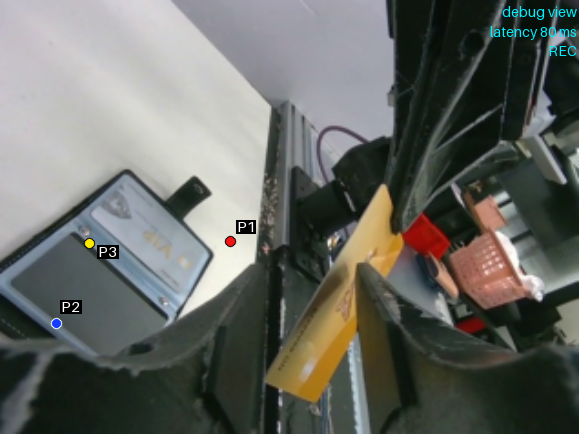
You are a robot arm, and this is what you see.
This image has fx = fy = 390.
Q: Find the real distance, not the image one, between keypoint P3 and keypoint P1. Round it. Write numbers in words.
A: fifteen centimetres
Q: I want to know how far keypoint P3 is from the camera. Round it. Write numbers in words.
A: twenty-six centimetres
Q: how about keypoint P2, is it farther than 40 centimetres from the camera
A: nope
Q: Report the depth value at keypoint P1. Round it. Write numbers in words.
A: thirty-nine centimetres
